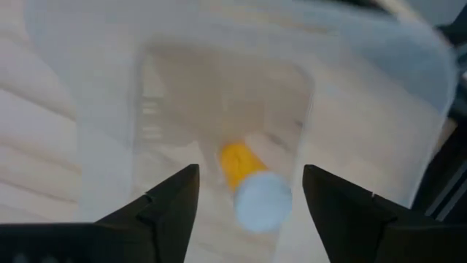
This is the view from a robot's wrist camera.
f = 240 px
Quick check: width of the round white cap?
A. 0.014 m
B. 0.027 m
B. 0.027 m
